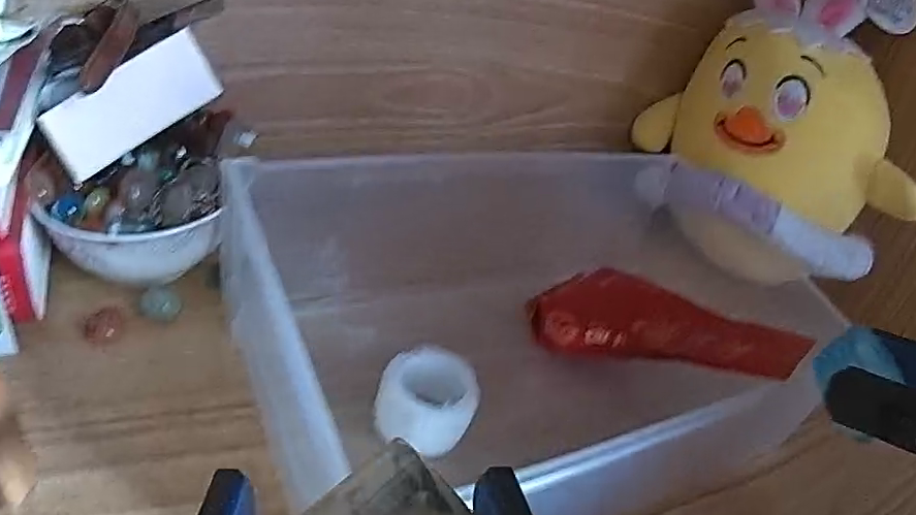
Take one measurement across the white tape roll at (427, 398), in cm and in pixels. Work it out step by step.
Real size ~ 3.7 cm
Edges: (380, 381), (472, 419)
Size in pixels = sqrt((472 - 380)**2 + (419 - 381)**2) = 100 px
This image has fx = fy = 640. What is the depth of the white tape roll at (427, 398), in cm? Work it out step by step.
Distance = focal length * real size / size in pixels = 640 * 3.7 / 100 = 23.7 cm
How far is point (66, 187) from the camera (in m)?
0.242
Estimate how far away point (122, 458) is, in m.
0.227
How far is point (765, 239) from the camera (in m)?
0.298
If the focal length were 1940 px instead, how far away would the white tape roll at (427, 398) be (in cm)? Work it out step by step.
Distance = focal length * real size / size in pixels = 1940 * 3.7 / 100 = 71.8 cm
